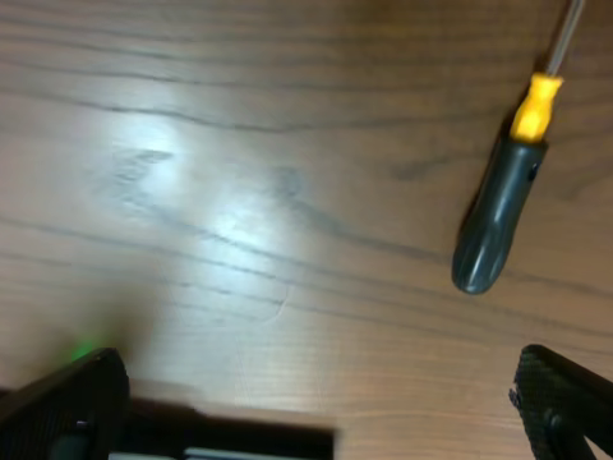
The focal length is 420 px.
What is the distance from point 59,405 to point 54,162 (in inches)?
5.60

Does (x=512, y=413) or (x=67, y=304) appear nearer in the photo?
(x=67, y=304)

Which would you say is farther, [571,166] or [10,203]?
[10,203]

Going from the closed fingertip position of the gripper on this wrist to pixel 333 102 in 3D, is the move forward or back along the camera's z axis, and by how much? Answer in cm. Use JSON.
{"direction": "forward", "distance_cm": 6.8}

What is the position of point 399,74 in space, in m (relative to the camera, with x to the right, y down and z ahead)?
(0.035, -0.059, 0.155)

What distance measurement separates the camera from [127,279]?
0.219m

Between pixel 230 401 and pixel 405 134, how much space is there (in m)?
0.208

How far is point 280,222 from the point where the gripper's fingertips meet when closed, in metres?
0.108

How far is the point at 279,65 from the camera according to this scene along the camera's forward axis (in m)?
0.156

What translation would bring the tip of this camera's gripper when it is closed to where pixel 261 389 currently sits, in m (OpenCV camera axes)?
(-0.030, 0.068, 0.172)

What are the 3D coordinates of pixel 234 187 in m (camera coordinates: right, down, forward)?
(-0.032, -0.019, 0.186)

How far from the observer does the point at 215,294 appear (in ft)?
0.729

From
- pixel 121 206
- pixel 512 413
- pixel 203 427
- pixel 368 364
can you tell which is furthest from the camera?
pixel 203 427

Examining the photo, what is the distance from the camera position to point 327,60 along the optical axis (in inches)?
6.05

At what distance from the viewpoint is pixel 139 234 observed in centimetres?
20.3

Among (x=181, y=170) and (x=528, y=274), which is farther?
(x=528, y=274)

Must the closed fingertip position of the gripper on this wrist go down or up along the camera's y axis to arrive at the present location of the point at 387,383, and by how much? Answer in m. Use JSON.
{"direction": "down", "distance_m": 0.062}

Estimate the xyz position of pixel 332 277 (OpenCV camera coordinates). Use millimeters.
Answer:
(13, 24, 212)

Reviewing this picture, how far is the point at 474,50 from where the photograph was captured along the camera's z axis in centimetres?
14.9

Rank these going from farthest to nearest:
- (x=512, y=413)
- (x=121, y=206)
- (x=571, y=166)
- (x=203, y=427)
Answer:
(x=203, y=427) > (x=512, y=413) > (x=121, y=206) > (x=571, y=166)

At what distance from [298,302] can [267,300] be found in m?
0.016

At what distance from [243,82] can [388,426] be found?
0.243m

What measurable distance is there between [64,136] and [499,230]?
188 millimetres

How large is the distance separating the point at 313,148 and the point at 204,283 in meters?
0.094

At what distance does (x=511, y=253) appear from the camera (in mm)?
199

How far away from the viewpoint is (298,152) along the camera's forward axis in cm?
17.5

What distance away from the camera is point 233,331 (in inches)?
9.36
